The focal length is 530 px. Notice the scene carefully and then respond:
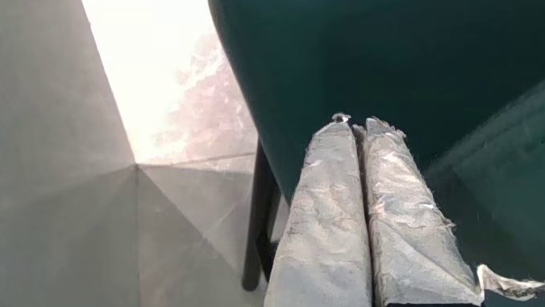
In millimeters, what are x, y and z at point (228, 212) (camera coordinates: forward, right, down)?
(954, -77, 106)

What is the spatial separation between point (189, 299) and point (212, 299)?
0.036m

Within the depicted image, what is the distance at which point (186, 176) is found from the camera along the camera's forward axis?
1003mm

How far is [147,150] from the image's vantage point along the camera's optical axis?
1041 mm

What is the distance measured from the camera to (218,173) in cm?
101.1

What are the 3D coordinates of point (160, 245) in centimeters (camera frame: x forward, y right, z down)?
(90.8, -18.9, 15.7)

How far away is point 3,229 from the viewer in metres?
0.438

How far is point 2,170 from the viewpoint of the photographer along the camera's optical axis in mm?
455

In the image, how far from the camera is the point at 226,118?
3.626 ft

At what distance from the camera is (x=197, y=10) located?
134.7 cm

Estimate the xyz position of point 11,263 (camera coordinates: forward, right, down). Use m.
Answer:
(0.448, -0.216, 0.092)

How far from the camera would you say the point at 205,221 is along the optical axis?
0.940m

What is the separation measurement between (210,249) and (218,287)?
0.241ft

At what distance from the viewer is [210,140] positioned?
1.063 meters
